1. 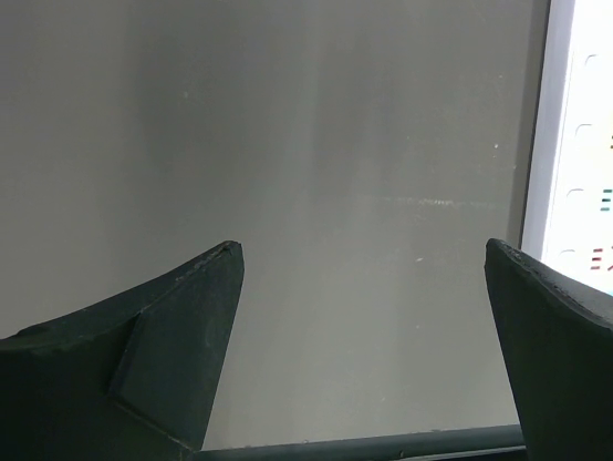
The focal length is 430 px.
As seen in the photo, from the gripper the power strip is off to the right.
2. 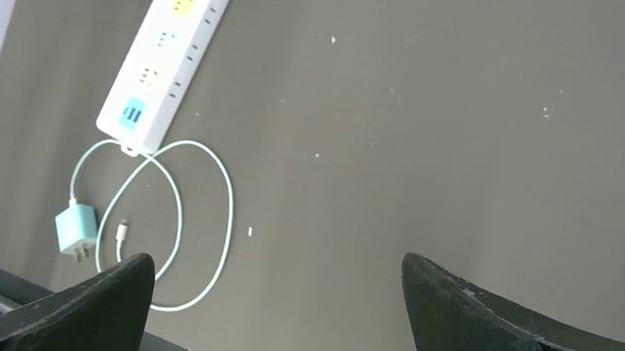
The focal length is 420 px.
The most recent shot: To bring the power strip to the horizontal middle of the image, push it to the right.
